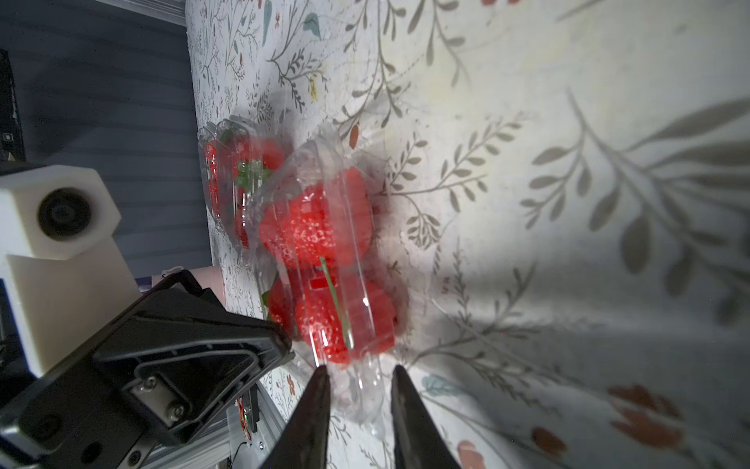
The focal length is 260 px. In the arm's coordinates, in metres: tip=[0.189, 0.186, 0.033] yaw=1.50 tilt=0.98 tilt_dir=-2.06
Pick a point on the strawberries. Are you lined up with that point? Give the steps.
Strawberries: at (316, 231)
Going straight down, the gripper lands at: (364, 380)
Error right in the image ≈ -0.023 m
Error up in the image ≈ 0.048 m
Image right, in the arm's axes = (cos(yaw), sin(yaw)) = (cos(1.50), sin(1.50)) = (0.071, 0.997)
Image up, in the arm's axes = (-sin(yaw), cos(yaw)) = (-0.997, 0.071)
Move = error right × image right + error up × image up = -0.023 × (0.071, 0.997) + 0.048 × (-0.997, 0.071) = (-0.049, -0.020) m
Target = tip + move = (0.189, 0.186) + (-0.049, -0.020) = (0.140, 0.166) m
Distance to move = √((-0.049)² + (-0.020)²) = 0.053 m
Lined up (within 0.02 m)? 0.053 ≥ 0.02, so no
